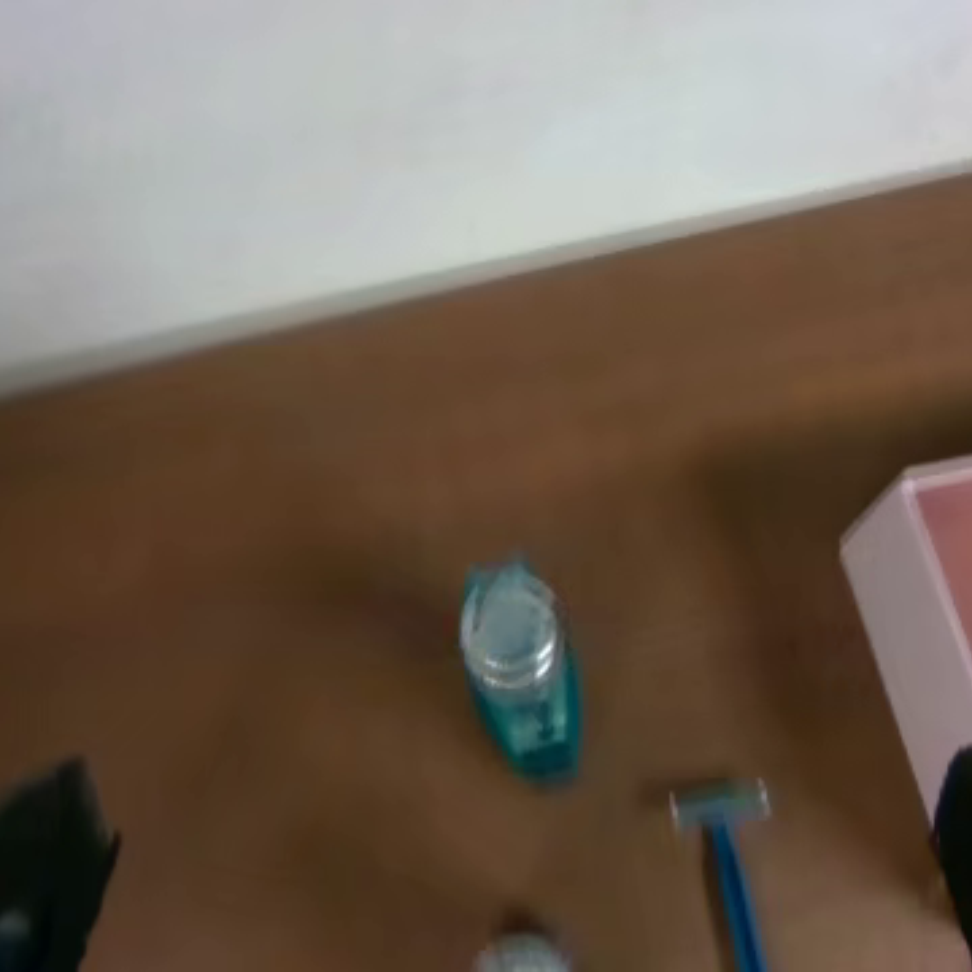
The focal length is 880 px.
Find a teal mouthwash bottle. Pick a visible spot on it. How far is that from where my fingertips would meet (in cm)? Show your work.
Where the fingertips would meet: pixel (522, 798), depth ≈ 9.5 cm
Teal mouthwash bottle: pixel (519, 662), depth ≈ 27.0 cm
Ahead = object depth - fingertip depth = 27.0 - 9.5 = 17.5 cm
Right of the fingertips ≈ -0.3 cm
Down from the fingertips ≈ 2.0 cm
Total distance = sqrt(ahead^2 + right^2 + down^2) = sqrt(17.5^2 + (-0.3)^2 + 2.0^2) = 17.6 cm
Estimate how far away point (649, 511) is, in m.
0.468
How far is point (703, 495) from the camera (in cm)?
47.0
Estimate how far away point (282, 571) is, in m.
0.463
